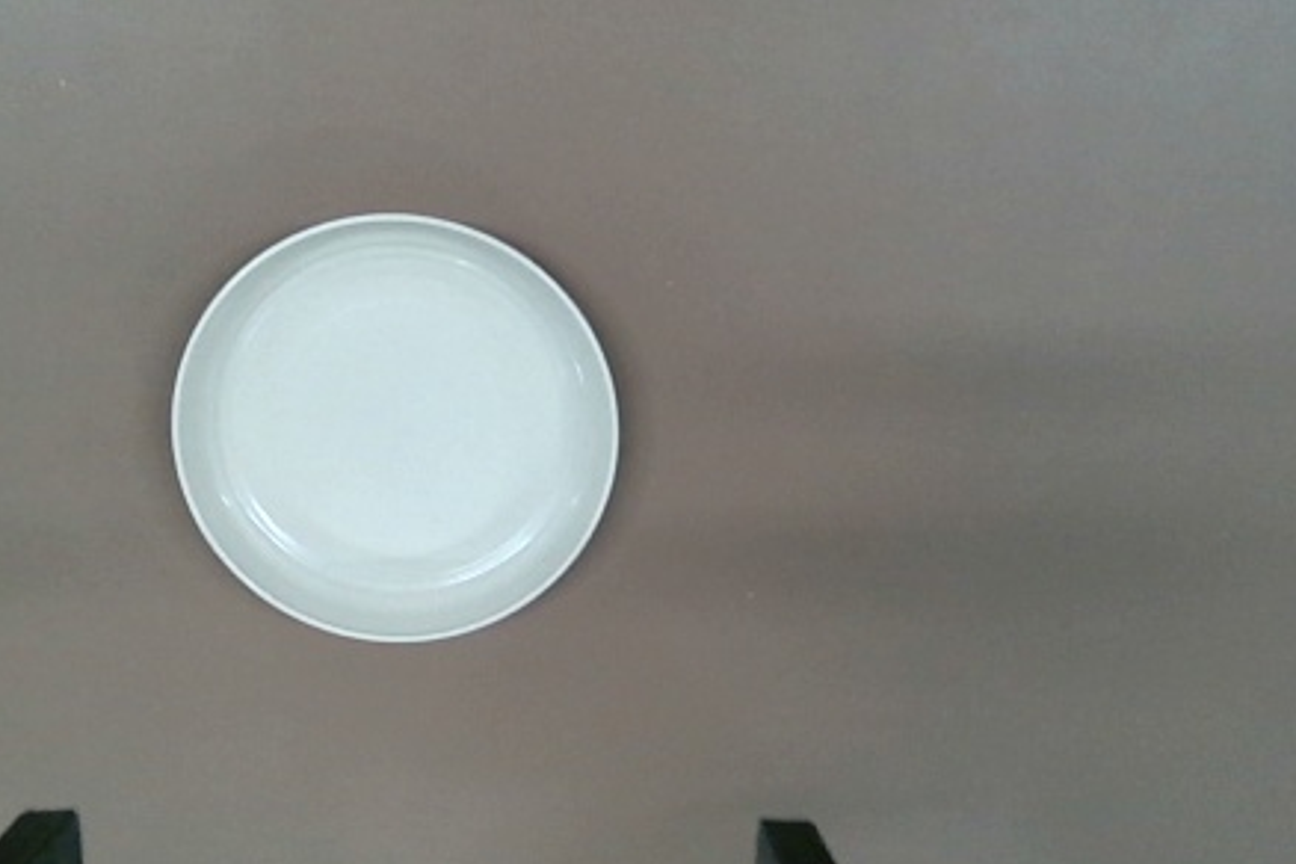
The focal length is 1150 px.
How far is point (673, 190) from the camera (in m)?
0.505
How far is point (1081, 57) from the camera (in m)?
0.490
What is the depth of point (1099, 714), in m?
0.578
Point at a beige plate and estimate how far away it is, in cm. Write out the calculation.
Pixel: (392, 430)
Edges: (173, 427), (619, 427)
Apparent size = 619 − 173 = 446 px
Actual size ≈ 20.0 cm
Depth = focal length × actual size ÷ apparent size = 1150 × 20.0 ÷ 446 = 51.6 cm
